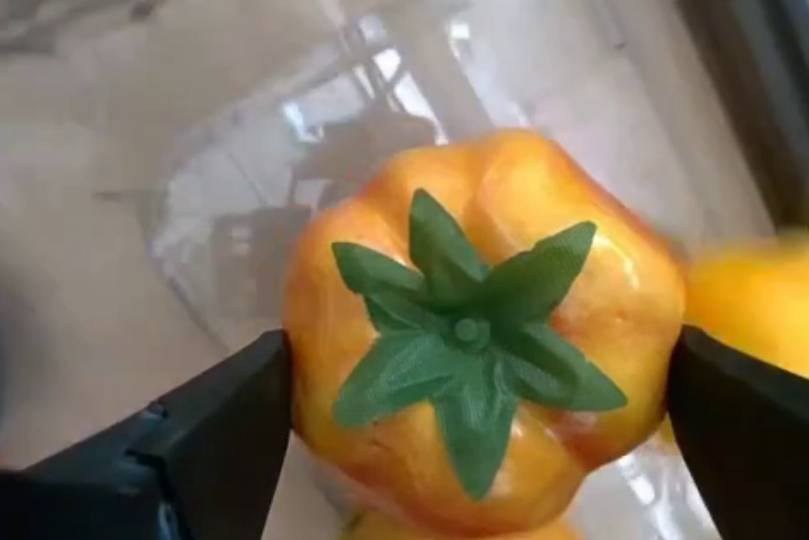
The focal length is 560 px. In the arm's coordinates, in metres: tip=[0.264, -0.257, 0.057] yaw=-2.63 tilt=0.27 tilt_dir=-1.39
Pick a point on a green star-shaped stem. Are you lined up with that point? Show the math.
Green star-shaped stem: pixel (483, 360)
Where the gripper would land: (477, 365)
Gap right in the picture ≈ -0.002 m
Gap up in the picture ≈ 0.005 m
Picture right, in the arm's axes = (cos(yaw), sin(yaw)) = (cos(-2.63), sin(-2.63)) = (-0.872, -0.490)
Picture up, in the arm's axes = (-sin(yaw), cos(yaw)) = (0.490, -0.872)
Move = gap right × picture right + gap up × picture up = -0.002 × (-0.872, -0.490) + 0.005 × (0.490, -0.872) = (0.004, -0.003) m
New position = tip + move = (0.264, -0.257) + (0.004, -0.003) = (0.268, -0.260) m
Length of the move = √(0.004² + (-0.003)²) = 0.005 m
Lined up (within 0.02 m)? 0.005 < 0.02, so yes
